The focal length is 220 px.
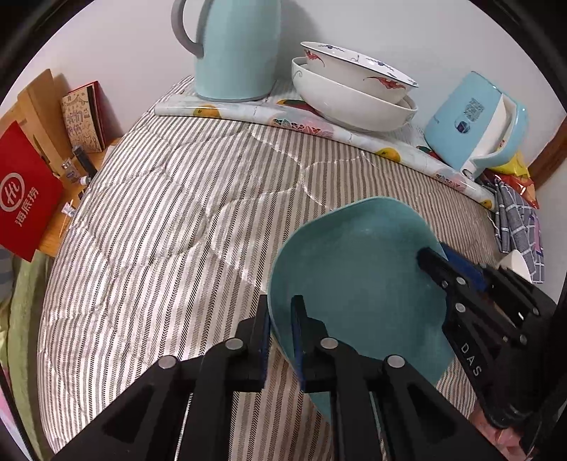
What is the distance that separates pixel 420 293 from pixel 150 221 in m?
0.24

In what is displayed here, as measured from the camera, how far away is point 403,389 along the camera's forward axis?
1.98 inches

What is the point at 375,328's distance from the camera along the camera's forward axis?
143 millimetres

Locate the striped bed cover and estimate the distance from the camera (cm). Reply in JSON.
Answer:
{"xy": [159, 231], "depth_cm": 17.4}

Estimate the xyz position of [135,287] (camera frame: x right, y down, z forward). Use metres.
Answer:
(-0.120, 0.034, 0.151)

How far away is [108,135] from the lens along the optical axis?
430 millimetres

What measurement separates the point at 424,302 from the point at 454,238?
0.16 meters

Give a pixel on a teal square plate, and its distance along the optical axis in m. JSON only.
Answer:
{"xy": [358, 283], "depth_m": 0.151}

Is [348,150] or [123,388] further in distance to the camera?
[348,150]

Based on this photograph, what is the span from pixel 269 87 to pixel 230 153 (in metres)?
0.16

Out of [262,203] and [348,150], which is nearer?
[262,203]

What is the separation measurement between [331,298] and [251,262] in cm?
7.1

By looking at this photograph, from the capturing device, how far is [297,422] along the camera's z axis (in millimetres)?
125

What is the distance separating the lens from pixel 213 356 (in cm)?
6.8

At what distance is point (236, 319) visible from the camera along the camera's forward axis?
0.15 meters

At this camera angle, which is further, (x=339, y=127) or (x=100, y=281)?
(x=339, y=127)

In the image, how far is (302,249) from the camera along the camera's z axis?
0.14 meters

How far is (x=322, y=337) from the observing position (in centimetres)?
8.3

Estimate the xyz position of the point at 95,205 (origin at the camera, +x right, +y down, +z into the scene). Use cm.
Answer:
(-20.3, -4.6, 17.4)
